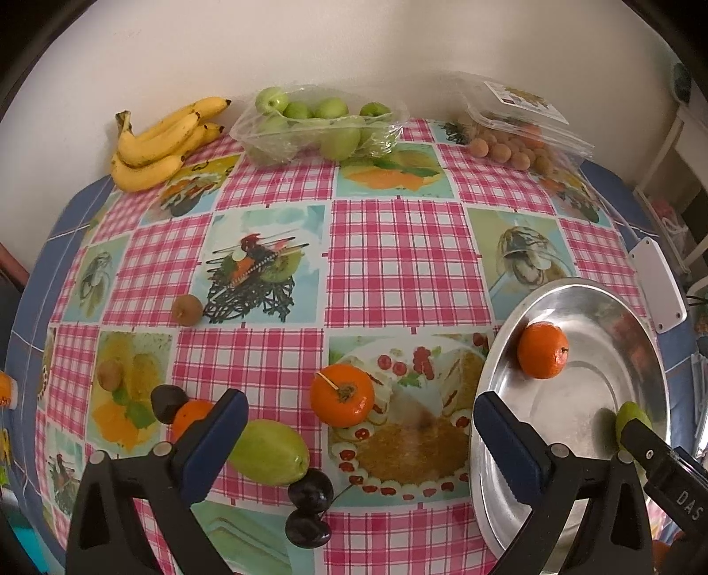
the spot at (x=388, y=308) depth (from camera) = 19.0 centimeters
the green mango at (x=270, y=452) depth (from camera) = 12.2 centimeters
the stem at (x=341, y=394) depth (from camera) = 13.7 centimeters
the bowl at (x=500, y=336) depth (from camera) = 14.7 centimeters
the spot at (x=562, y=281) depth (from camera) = 16.1 centimeters
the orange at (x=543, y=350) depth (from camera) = 14.2 centimeters
